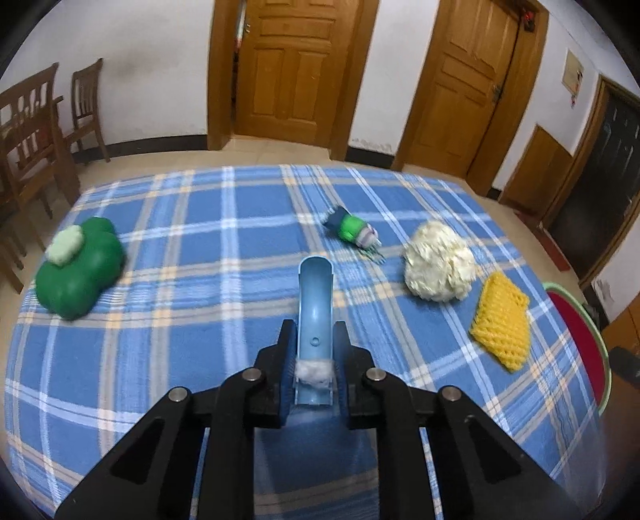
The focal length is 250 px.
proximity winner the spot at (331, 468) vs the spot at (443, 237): the spot at (331, 468)
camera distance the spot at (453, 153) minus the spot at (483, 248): 151.9 cm
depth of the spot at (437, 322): 15.9 cm
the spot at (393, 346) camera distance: 14.2 cm
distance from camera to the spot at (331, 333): 11.3 cm
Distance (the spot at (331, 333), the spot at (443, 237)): 10.4 cm
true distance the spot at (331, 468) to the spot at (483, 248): 25.9 cm
